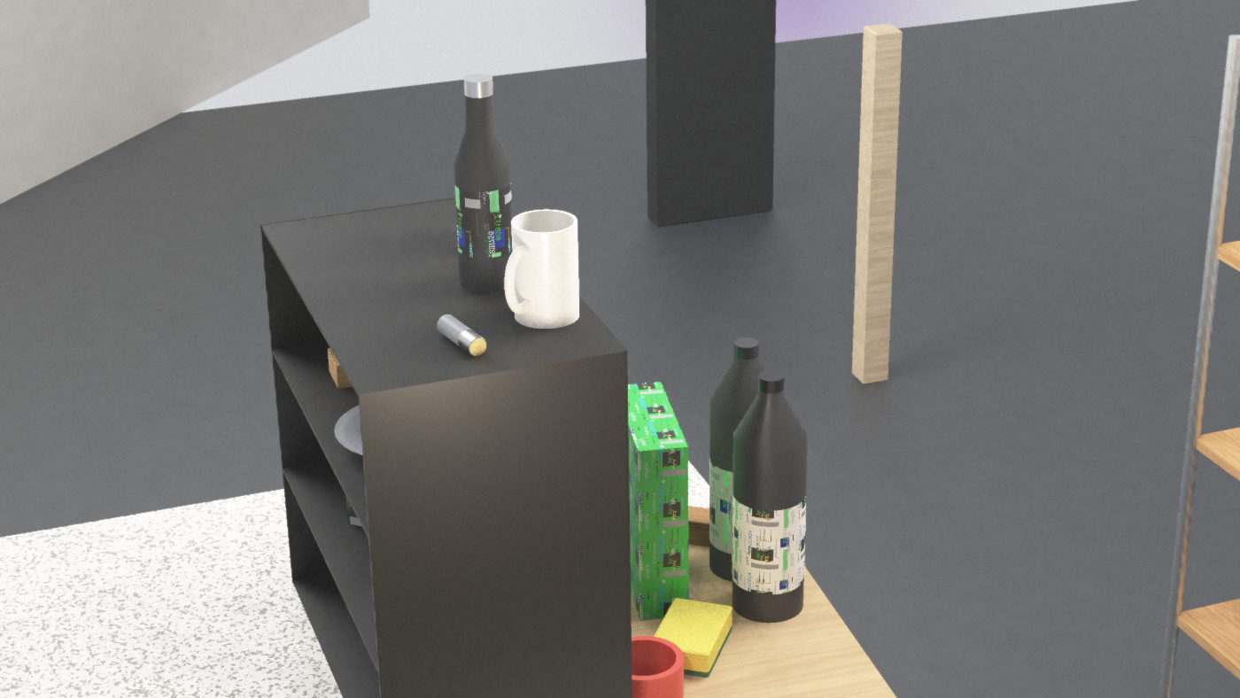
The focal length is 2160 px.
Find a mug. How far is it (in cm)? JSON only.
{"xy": [544, 269], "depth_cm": 221.5}
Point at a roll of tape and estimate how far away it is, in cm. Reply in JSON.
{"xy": [658, 665], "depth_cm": 251.6}
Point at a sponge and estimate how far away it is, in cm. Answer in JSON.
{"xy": [697, 632], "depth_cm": 254.6}
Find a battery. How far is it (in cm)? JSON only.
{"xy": [461, 335], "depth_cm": 218.7}
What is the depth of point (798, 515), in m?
2.581
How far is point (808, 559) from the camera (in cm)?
426.1
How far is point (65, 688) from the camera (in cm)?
251.8
